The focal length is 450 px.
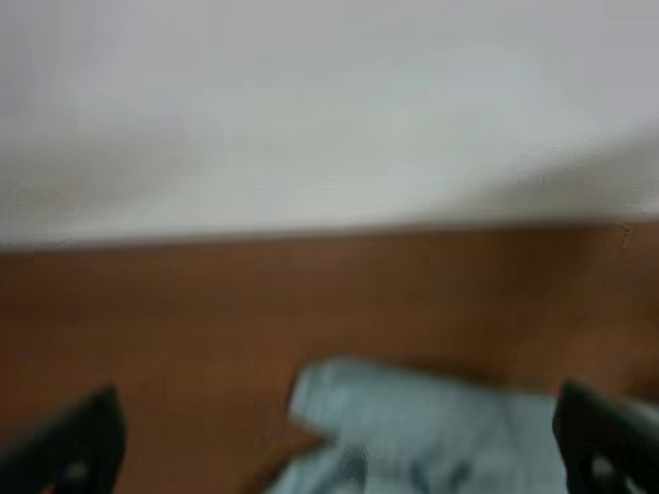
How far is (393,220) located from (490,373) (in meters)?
0.168

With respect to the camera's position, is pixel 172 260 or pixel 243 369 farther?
pixel 172 260

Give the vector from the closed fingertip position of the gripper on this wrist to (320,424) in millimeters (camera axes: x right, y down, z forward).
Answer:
(-9, 111, 268)

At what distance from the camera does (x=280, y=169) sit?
348 millimetres

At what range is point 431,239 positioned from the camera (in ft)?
1.442

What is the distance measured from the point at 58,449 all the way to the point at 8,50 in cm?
24.2

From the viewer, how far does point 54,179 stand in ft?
1.111

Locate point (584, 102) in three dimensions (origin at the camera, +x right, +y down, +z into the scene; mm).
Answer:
(176, -100, 301)

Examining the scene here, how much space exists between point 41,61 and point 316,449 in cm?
31.9

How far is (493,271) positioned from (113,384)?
35.4 centimetres

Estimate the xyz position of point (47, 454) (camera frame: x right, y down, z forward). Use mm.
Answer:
(-45, 33, 72)

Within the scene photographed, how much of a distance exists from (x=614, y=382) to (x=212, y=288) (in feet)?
1.220

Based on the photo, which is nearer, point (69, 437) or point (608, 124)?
point (69, 437)

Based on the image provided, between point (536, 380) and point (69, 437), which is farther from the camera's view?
point (536, 380)

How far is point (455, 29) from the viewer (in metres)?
0.241

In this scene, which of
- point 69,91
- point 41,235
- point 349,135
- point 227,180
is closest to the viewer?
point 69,91

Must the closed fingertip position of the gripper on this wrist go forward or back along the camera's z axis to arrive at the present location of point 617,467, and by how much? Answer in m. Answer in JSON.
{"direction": "back", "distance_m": 0.021}

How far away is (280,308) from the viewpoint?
1.324 feet

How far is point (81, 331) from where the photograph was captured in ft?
1.270

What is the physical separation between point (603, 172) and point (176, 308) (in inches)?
15.67

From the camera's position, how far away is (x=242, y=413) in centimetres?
36.4

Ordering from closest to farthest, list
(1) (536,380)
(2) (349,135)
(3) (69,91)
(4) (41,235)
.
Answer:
(3) (69,91) < (2) (349,135) < (1) (536,380) < (4) (41,235)

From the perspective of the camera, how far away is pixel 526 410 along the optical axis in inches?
14.73

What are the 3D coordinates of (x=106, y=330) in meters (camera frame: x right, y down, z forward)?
(-0.192, 0.072, 0.388)

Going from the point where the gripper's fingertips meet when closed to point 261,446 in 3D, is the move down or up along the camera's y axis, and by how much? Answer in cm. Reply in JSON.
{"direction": "down", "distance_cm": 12.5}

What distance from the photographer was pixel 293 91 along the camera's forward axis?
275 millimetres

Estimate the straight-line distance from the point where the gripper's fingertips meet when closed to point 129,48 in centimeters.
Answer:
22.8
